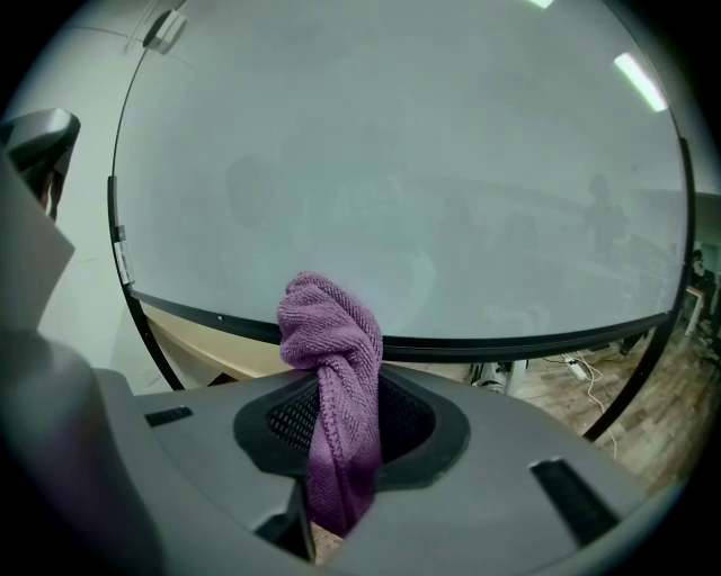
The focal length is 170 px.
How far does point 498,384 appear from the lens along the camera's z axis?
2.099 feet

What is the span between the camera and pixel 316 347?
9.0 cm

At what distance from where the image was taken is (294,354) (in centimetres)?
9.3

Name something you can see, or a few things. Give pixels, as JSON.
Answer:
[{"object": "cloth", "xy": [330, 336]}]

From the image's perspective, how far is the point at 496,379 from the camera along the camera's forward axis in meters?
0.649
